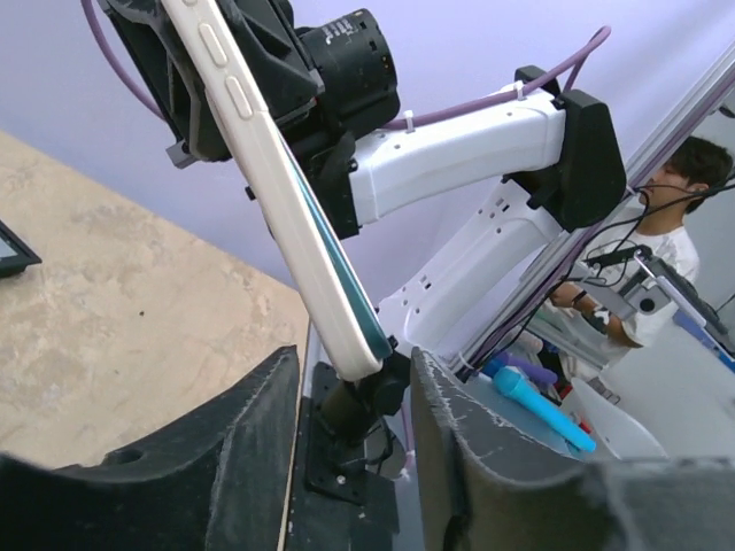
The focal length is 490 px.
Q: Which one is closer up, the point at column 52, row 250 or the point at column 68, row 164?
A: the point at column 52, row 250
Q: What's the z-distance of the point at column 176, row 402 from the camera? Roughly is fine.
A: about 48 cm
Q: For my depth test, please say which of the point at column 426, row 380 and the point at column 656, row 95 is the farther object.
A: the point at column 656, row 95
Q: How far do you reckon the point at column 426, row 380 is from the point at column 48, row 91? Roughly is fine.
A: about 76 cm
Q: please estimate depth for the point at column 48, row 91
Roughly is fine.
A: about 67 cm
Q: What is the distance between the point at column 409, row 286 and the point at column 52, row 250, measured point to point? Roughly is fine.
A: about 39 cm
